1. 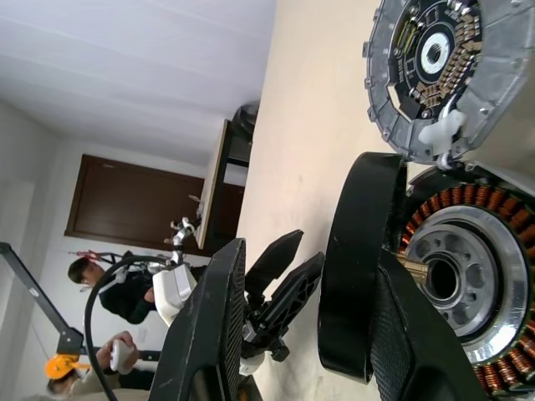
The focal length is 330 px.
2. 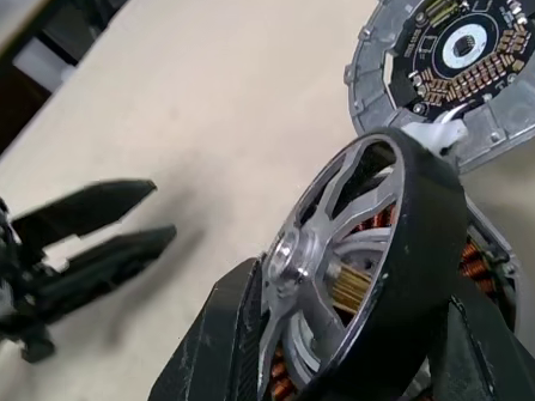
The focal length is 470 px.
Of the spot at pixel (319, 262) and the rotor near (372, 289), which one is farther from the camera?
Of the rotor near (372, 289) and the spot at pixel (319, 262), the more remote from the camera is the spot at pixel (319, 262).

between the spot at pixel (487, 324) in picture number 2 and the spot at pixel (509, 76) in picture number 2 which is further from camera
Comparing how far the spot at pixel (487, 324) in picture number 2 and the spot at pixel (509, 76) in picture number 2 are from the camera, the farther is the spot at pixel (509, 76) in picture number 2.

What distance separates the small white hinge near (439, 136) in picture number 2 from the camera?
The distance between the camera and the small white hinge near (439, 136) in picture number 2 comes out to 146 mm.

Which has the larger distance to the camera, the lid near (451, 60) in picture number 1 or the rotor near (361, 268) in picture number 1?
Comparing how far the lid near (451, 60) in picture number 1 and the rotor near (361, 268) in picture number 1 are from the camera, the farther is the lid.

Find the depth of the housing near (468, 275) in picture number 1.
Measured from the camera, the housing near (468, 275) in picture number 1 is 128 mm away.

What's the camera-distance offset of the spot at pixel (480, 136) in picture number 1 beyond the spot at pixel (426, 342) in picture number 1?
Depth-wise, the spot at pixel (480, 136) in picture number 1 exceeds the spot at pixel (426, 342) in picture number 1 by 61 mm.

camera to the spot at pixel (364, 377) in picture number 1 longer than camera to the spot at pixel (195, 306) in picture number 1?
Yes.

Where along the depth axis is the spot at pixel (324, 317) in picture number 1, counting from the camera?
The spot at pixel (324, 317) in picture number 1 appears at a camera distance of 82 mm.

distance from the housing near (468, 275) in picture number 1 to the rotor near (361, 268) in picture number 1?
The 3D distance between the housing near (468, 275) in picture number 1 and the rotor near (361, 268) in picture number 1 comes to 75 mm.

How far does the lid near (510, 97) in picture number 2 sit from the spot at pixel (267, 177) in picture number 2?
The distance separating the spot at pixel (267, 177) in picture number 2 and the lid near (510, 97) in picture number 2 is roughly 133 mm.

